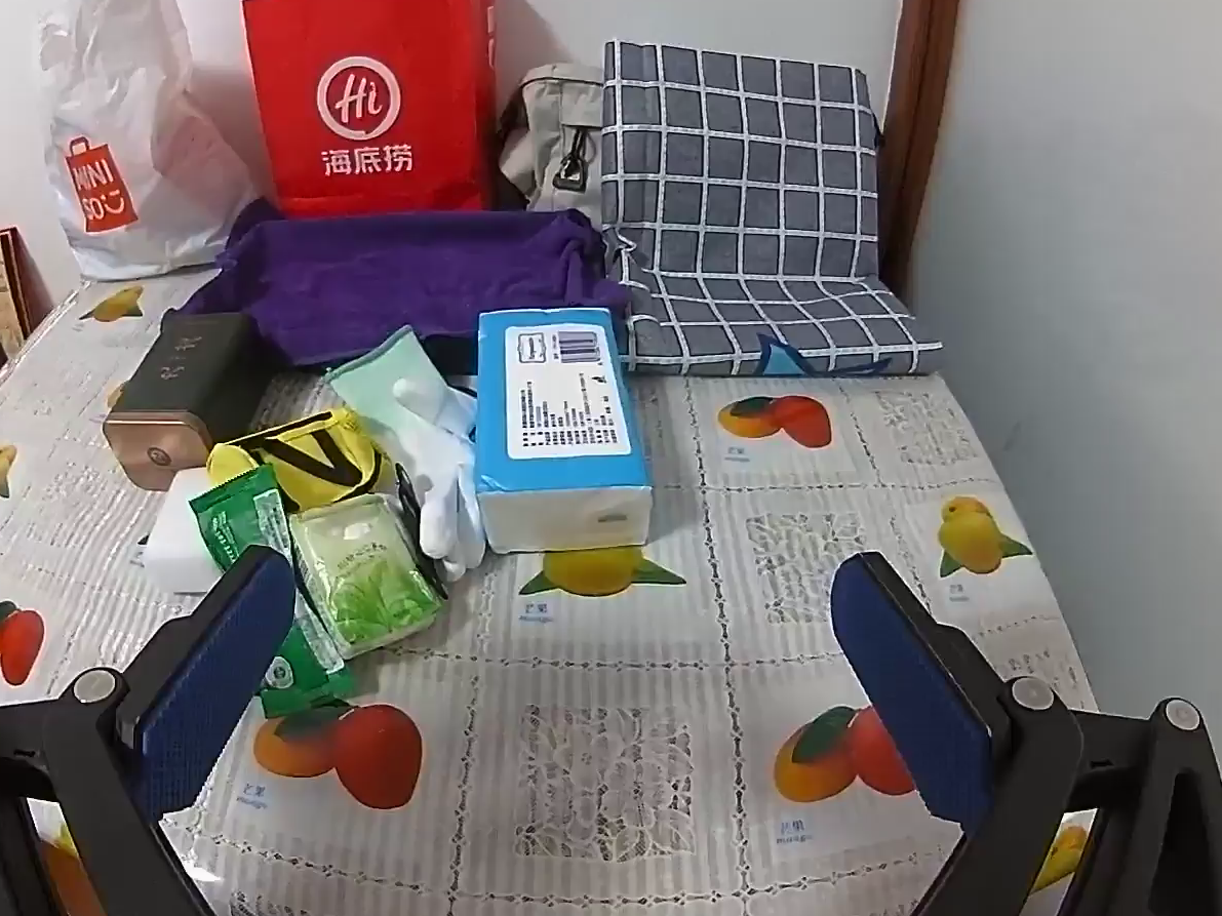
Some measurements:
Does the blue tissue pack near (559, 440) measure wider than 5 centimetres across? Return a boolean. Answer: true
Tell me the distance between the camera and the grey checked cushion near (736, 162). (Unit: centimetres) Answer: 52.9
In this picture, how far from the camera is the purple cloth near (325, 291) (centimetres)? Answer: 54.7
